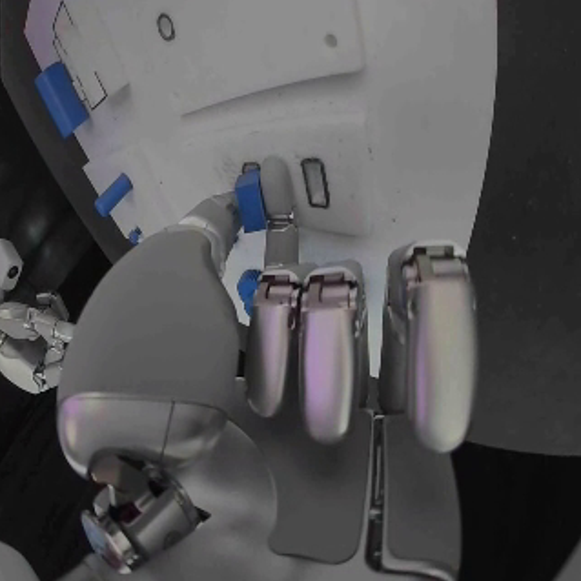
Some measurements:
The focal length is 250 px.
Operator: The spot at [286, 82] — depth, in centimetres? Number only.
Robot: 8.5
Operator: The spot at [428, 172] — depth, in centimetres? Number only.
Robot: 9.5
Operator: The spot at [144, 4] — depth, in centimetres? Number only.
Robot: 7.3
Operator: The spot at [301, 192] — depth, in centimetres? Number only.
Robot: 12.3
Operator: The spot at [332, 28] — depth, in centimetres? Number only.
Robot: 6.5
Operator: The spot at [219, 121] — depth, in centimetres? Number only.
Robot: 11.9
